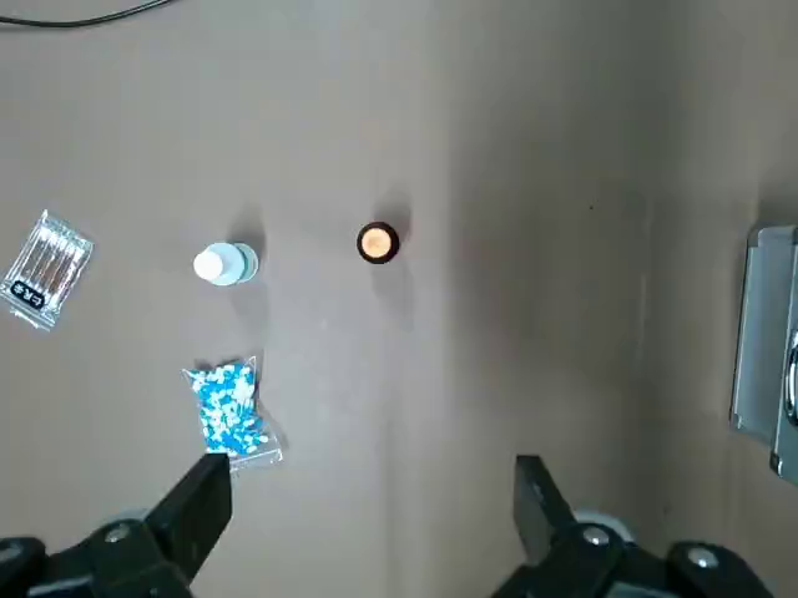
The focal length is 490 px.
**How close are the fingertips to the small white bottle, distance-wise?**
391 mm.

